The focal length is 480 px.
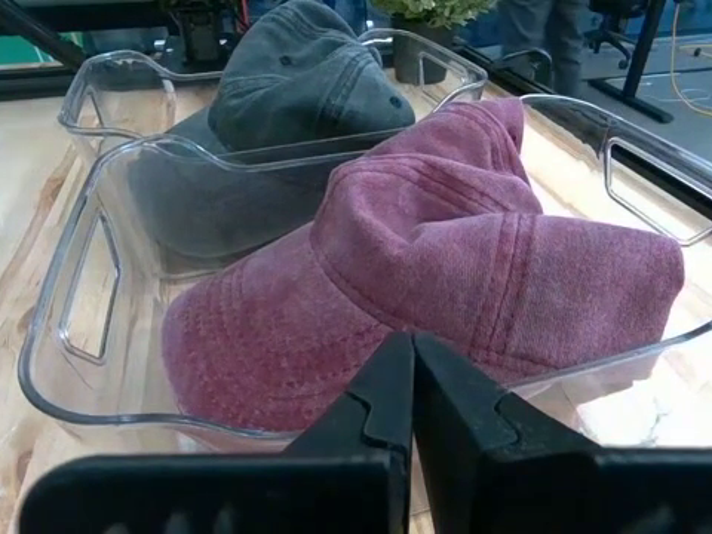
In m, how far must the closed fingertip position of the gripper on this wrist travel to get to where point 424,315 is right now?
0.048

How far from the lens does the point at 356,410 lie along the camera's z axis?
0.067 metres

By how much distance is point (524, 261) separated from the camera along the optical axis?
154mm

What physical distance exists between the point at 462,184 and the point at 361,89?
0.449 ft

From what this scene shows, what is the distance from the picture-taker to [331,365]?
167 mm

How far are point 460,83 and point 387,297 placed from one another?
56.6 cm

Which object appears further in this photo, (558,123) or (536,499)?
(558,123)

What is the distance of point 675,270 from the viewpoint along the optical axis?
0.149m

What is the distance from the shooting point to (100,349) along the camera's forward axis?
0.884 feet

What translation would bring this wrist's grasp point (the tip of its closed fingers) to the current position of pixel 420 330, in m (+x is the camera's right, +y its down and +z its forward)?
(0.007, 0.002, 0.047)

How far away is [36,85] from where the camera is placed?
636 millimetres

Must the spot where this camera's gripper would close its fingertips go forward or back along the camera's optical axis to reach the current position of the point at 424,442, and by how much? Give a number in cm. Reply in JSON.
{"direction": "back", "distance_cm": 2.4}

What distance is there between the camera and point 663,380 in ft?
0.804

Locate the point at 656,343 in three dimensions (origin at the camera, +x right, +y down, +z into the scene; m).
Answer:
(0.097, 0.025, 0.150)

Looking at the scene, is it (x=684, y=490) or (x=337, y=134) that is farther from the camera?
(x=337, y=134)

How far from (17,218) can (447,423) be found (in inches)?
17.15

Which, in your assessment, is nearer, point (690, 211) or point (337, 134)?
point (337, 134)

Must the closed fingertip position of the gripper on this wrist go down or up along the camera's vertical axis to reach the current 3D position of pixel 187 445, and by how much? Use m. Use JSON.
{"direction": "down", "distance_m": 0.065}

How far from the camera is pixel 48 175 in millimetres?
454

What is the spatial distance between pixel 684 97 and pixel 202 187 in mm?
3618

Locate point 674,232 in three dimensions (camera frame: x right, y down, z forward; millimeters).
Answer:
(240, -26, 351)

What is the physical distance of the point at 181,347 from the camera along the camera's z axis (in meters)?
0.190

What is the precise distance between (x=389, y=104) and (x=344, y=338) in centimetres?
18.9

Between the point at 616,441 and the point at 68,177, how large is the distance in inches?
19.00

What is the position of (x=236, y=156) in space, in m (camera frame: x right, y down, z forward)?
(-0.067, -0.062, 0.271)

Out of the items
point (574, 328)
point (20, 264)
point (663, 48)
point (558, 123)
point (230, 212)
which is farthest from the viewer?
point (663, 48)

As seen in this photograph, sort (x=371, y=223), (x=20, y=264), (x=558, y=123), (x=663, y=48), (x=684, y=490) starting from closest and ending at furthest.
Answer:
(x=684, y=490)
(x=371, y=223)
(x=20, y=264)
(x=558, y=123)
(x=663, y=48)
